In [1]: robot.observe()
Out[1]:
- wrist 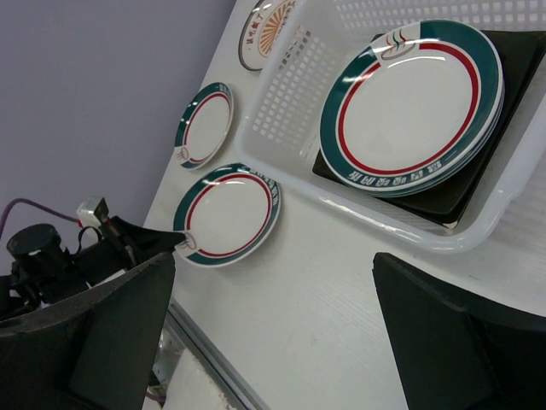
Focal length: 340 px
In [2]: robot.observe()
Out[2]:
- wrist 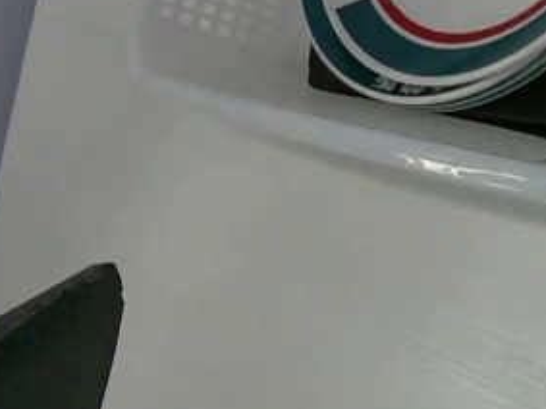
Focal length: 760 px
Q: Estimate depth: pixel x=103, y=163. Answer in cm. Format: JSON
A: {"answer_cm": 68.5}
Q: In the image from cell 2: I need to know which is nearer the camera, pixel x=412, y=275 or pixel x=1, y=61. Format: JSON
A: {"answer": "pixel x=412, y=275"}
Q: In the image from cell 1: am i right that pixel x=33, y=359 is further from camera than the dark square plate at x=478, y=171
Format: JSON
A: {"answer": false}
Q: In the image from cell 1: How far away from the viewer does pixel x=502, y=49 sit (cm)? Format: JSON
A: {"answer_cm": 32.8}
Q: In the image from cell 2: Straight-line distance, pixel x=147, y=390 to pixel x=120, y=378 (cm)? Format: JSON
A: {"answer_cm": 3.8}
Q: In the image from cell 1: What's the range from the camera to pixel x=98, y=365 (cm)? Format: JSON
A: {"answer_cm": 8.5}
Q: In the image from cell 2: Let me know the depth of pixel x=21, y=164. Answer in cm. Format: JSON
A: {"answer_cm": 79.7}
